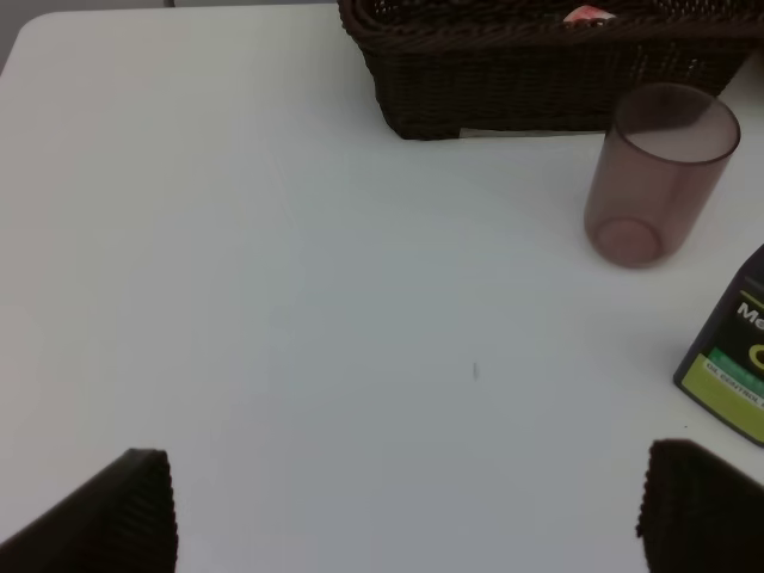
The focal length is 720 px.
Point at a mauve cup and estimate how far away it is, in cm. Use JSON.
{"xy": [672, 140], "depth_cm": 43.9}
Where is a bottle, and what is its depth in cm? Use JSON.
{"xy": [720, 373], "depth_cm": 38.3}
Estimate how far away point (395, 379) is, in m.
0.425
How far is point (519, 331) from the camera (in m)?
0.447
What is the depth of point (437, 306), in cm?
46.0
